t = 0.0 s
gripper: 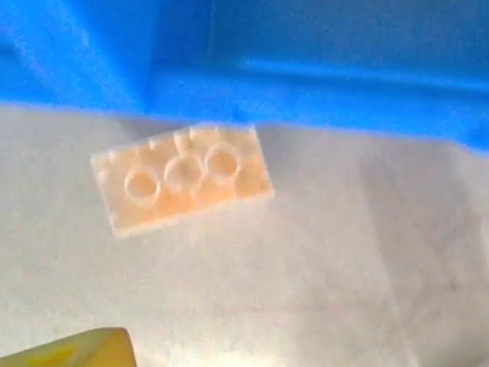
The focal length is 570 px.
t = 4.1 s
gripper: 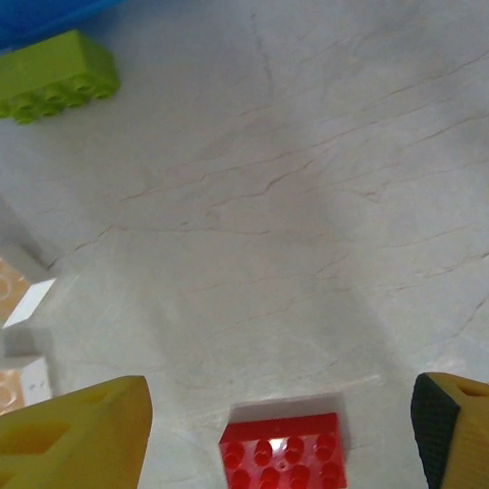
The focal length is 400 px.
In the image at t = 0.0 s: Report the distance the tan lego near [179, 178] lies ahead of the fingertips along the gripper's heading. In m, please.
0.116 m
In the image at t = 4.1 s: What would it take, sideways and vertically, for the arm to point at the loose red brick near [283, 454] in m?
Right 0.002 m, down 0.115 m
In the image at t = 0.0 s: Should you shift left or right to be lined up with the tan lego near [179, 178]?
Left
